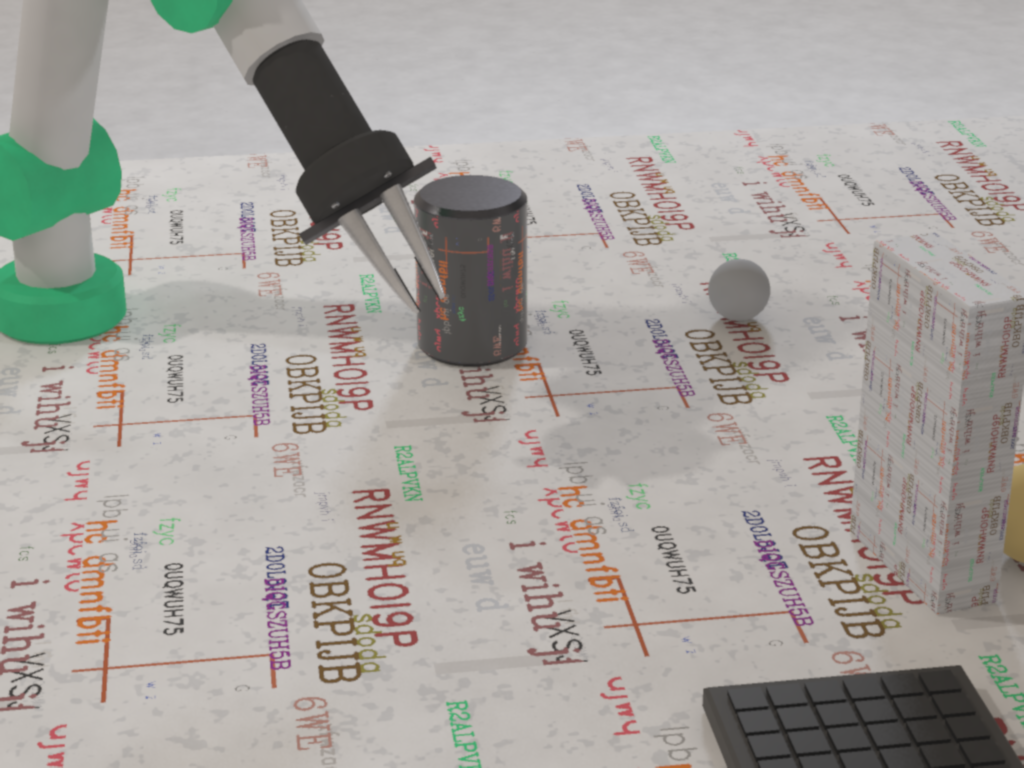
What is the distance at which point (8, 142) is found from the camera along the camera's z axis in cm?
130.2

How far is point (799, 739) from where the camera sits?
92.2 centimetres

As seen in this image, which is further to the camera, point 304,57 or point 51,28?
point 51,28

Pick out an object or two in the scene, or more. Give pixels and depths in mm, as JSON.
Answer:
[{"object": "can", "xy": [473, 270], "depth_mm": 1285}]

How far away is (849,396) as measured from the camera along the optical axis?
128.0 centimetres

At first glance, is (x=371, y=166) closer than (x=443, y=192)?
Yes

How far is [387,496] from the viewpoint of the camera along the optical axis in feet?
3.82

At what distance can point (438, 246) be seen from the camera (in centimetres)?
128.4

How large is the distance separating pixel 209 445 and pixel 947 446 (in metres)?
0.46

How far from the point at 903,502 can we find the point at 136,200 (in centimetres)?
76.7

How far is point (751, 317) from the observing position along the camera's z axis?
1.38m

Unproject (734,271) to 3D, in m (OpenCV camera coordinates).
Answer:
(0.151, -0.076, 1.363)

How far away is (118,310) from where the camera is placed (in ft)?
4.50

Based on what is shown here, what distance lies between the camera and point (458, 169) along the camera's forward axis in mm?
1661

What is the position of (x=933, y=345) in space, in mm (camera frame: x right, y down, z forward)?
(212, -19, 1008)

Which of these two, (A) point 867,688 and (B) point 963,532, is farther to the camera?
(B) point 963,532

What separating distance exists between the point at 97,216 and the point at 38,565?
529 mm

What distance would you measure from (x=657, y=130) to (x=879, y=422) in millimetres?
2660
